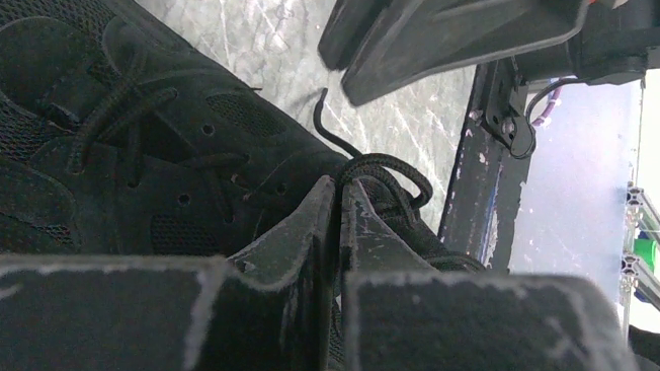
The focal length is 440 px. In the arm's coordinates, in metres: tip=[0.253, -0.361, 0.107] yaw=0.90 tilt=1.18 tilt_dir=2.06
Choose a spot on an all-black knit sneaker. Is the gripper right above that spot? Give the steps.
All-black knit sneaker: at (111, 150)
Spot straight below the gripper: (207, 186)
Offset right in the picture ≈ -0.064 m
Offset up in the picture ≈ 0.009 m
Picture right, in the arm's axes = (cos(yaw), sin(yaw)) = (cos(0.90), sin(0.90)) = (0.622, 0.783)
Picture up, in the arm's axes = (-sin(yaw), cos(yaw)) = (-0.783, 0.622)
Move = offset right * picture right + offset up * picture up = -0.064 * (0.622, 0.783) + 0.009 * (-0.783, 0.622) = (-0.047, -0.045) m
Target = tip + move = (0.253, -0.361) + (-0.047, -0.045) = (0.206, -0.406) m
Distance to move = sqrt((-0.047)^2 + (-0.045)^2) = 0.065 m
Lined up (within 0.02 m)? 0.065 >= 0.02, so no
